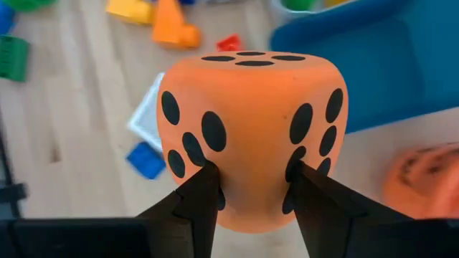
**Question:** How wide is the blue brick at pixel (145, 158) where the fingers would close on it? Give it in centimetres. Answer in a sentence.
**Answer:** The real width of the blue brick at pixel (145, 158) is roughly 4.9 cm.

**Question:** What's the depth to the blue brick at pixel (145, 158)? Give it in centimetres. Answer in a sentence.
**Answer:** From the viewpoint of this photo, the blue brick at pixel (145, 158) is 31.6 cm away.

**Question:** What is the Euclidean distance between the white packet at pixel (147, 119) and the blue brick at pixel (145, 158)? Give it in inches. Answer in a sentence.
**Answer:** As the crow flies, the white packet at pixel (147, 119) to the blue brick at pixel (145, 158) is 2.1 in.

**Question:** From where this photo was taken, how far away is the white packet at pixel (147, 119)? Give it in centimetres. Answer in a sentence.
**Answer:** The camera sees the white packet at pixel (147, 119) at a depth of 31.4 cm.

